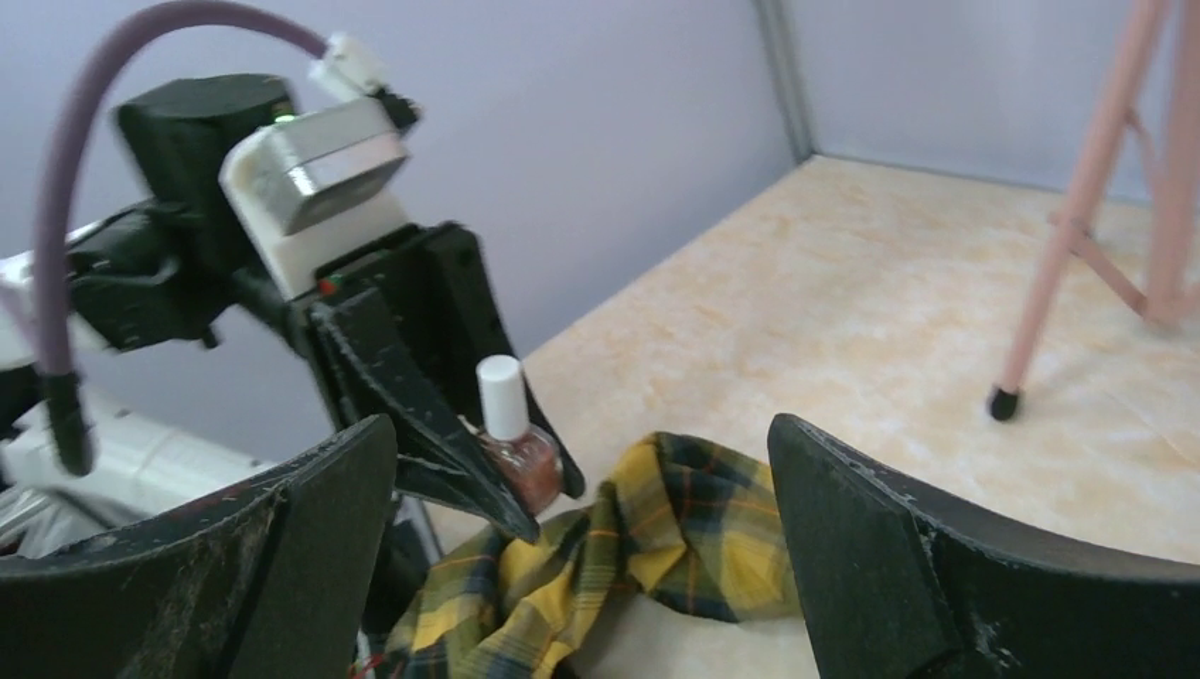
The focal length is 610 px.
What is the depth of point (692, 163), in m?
0.87
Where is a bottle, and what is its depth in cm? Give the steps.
Pixel: (522, 449)
Edges: (485, 448), (535, 425)
Span in the image = √((535 - 485)² + (448 - 425)²) = 55 px
Real span ≈ 2.1 cm
Depth = focal length × real span / span in the image = 610 × 2.1 / 55 = 23.3 cm
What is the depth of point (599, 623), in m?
0.46
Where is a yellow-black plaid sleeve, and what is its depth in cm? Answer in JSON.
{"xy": [677, 534], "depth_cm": 44.5}
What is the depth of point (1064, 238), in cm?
37.7
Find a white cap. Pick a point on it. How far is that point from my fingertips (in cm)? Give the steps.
Where the fingertips would meet: at (583, 428), depth ≈ 14.9 cm
White cap: at (497, 371), depth ≈ 22.5 cm
Ahead = object depth - fingertip depth = 22.5 - 14.9 = 7.6 cm
Right of the fingertips ≈ -3.4 cm
Down from the fingertips ≈ -1.0 cm
Total distance = √(ahead² + right² + down²) = √(7.6² + (-3.4)² + (-1.0)²) = 8.4 cm
